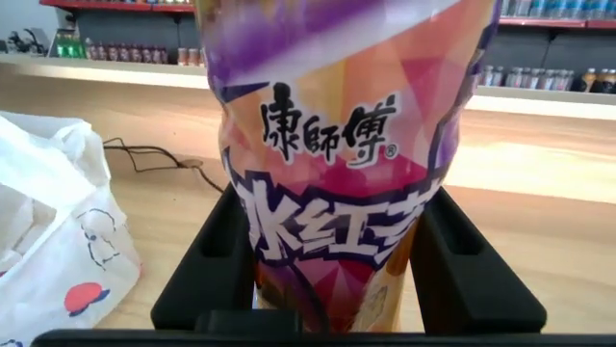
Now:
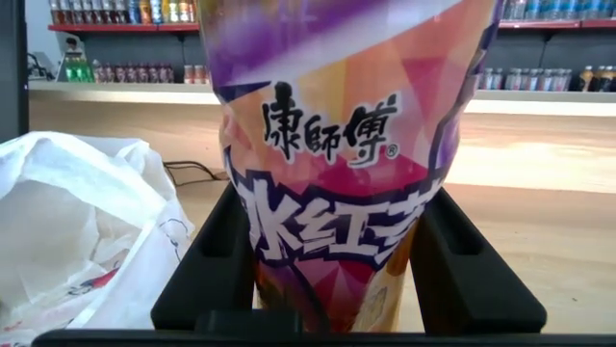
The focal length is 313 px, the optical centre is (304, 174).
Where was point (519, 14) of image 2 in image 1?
[523, 11]
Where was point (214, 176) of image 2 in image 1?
[179, 164]
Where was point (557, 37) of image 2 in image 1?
[562, 36]
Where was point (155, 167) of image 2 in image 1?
[95, 150]
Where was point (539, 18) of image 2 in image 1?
[544, 16]
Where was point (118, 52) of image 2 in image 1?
[112, 31]
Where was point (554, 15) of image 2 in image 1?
[560, 14]
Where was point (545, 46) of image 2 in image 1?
[549, 45]
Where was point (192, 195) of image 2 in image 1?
[152, 182]
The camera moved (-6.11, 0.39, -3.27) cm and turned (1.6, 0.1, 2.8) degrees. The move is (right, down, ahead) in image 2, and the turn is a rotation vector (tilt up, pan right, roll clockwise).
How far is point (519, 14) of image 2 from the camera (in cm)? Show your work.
In image 1: (523, 11)
Lens distortion: small
With the camera's turn undone = (523, 11) rotated by (-1.6, -0.1, -2.8) degrees = (511, 12)
Parallax in x = 511 − 519 = -8 px, too small to triangulate
Depth by eye ≈ 163.2 cm
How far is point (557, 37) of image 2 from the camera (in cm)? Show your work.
In image 1: (562, 36)
Lens distortion: too large to triangulate
Depth by eye ≈ 176.8 cm
